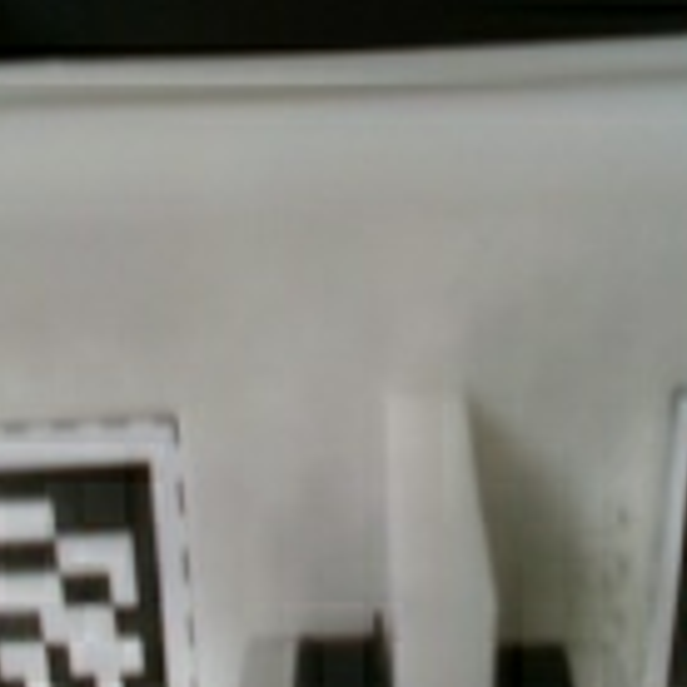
The distance from the camera to the spot at (107, 341) is 10.2 centimeters.
Relative to the camera, the spot at (281, 42) is deeper than the spot at (550, 171) by 3.9 centimeters.
The spot at (316, 226) is at a depth of 9.8 centimeters.
